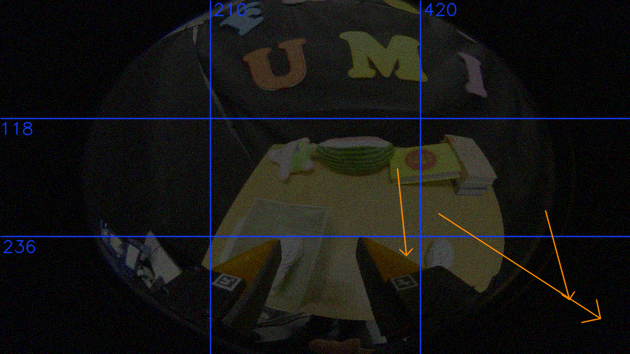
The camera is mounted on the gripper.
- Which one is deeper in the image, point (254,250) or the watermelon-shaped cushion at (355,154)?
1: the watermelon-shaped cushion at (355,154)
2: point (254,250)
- 1
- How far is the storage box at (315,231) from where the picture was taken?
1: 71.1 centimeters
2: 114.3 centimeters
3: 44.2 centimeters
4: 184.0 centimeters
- 3
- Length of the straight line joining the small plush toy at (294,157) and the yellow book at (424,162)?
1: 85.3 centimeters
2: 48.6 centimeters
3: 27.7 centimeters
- 2
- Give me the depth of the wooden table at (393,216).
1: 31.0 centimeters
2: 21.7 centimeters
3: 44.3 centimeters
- 3
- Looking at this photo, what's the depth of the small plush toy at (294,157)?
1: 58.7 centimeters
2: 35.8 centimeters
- 1
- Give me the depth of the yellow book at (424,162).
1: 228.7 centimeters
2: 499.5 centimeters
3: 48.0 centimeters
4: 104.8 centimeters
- 3
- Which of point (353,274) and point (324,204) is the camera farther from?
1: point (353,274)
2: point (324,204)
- 2
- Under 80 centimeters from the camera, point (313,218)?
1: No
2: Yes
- 2
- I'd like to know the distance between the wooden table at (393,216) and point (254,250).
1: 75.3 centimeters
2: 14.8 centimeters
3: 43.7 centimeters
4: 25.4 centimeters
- 3
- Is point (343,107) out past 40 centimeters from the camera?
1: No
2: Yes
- 2
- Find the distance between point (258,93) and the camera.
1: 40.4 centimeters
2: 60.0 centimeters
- 2
